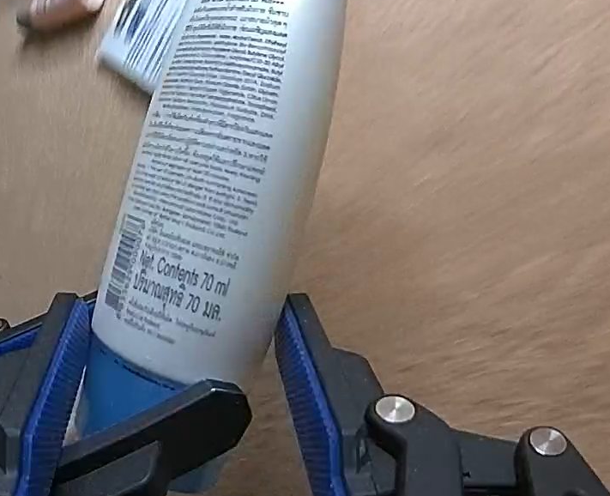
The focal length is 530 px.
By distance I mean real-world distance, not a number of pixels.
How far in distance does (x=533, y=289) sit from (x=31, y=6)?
0.294 metres

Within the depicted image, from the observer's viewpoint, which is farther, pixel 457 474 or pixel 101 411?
pixel 101 411

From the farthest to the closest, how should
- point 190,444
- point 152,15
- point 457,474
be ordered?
point 152,15 > point 190,444 > point 457,474

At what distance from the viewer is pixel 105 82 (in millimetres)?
243

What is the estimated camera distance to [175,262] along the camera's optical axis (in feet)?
0.345

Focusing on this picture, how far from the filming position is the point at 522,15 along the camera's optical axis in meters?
0.154

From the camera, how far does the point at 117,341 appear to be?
4.24 inches

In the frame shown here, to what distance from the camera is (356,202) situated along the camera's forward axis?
0.179 m

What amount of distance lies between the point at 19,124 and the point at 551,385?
0.303 metres

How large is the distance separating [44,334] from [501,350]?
12.7cm

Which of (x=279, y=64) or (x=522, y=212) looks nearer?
(x=279, y=64)

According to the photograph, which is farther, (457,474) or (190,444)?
(190,444)

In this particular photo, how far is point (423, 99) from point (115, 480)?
0.471ft

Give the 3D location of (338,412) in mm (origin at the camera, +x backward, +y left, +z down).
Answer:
(-86, -6, 27)

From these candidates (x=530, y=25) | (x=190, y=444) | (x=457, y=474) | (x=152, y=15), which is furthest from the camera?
(x=152, y=15)

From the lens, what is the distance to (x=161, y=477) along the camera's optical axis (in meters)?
0.090

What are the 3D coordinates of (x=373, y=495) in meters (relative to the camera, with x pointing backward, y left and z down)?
(-0.073, -0.012, 0.037)

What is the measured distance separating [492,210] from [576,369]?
5.6 cm

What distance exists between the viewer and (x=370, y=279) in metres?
0.175

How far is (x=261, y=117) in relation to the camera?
10.3 cm

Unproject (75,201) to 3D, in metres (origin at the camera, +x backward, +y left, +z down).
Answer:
(-0.247, 0.115, -0.022)

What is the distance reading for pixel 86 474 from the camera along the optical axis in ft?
0.277

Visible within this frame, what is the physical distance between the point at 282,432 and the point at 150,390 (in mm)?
91
